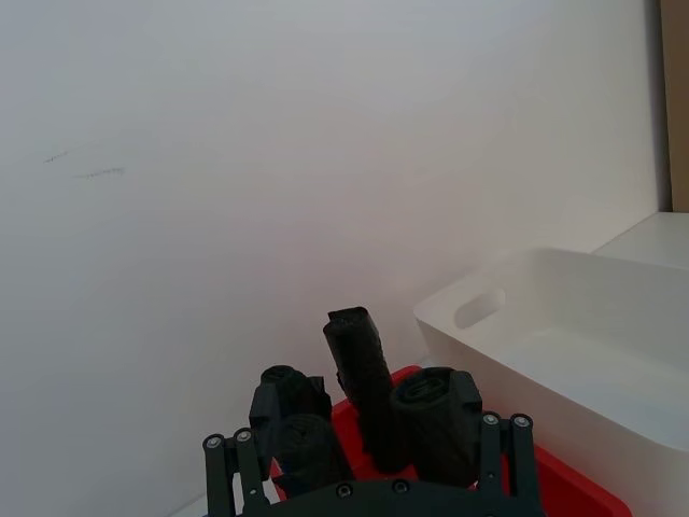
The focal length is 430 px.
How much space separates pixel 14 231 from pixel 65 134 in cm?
9.4

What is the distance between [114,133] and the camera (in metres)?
0.384

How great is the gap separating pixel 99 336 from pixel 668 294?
0.545 metres

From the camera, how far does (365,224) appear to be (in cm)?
51.6

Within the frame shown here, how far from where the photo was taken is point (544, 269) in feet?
1.682

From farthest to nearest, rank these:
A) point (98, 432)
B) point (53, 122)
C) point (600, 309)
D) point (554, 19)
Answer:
point (554, 19)
point (600, 309)
point (98, 432)
point (53, 122)

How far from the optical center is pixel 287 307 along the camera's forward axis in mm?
484

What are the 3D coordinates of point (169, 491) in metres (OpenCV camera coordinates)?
(-0.187, 0.254, 0.445)

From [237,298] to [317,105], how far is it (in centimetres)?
22.9

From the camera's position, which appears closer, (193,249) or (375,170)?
(193,249)

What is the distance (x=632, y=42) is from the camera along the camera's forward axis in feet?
2.318

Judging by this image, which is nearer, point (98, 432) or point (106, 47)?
point (106, 47)

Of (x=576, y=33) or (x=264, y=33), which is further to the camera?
(x=576, y=33)

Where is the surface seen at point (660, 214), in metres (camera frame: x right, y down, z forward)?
(0.593, -0.071, 0.793)

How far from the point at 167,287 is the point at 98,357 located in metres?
0.089

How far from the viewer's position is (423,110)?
1.751 ft

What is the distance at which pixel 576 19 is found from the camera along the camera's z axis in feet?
2.090

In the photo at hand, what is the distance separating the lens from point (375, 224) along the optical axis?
20.59 inches

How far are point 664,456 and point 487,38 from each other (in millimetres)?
516

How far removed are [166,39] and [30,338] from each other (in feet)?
0.980

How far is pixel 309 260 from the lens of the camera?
48.8 centimetres

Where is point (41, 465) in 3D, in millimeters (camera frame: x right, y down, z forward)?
(-281, 197, 388)

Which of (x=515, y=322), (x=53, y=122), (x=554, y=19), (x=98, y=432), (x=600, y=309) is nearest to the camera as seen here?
(x=53, y=122)
